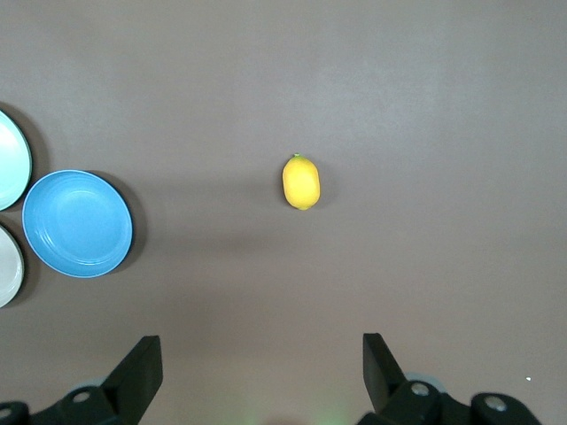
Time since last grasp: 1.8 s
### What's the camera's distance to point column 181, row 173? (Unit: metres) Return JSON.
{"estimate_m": 0.603}

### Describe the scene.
A lemon lies on a plain grey surface, with three round dishes grouped at the left edge, two of them cut off by the frame. Two black gripper fingers reach in from the bottom of the view.

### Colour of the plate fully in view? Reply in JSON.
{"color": "blue"}

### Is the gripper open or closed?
The gripper is open, with its fingers spread apart.

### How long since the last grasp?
1.8 s

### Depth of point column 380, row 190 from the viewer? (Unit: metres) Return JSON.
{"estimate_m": 0.594}

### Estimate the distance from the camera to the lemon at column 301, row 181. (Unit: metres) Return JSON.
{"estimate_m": 0.537}

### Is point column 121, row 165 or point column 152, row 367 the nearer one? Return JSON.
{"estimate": "point column 152, row 367"}

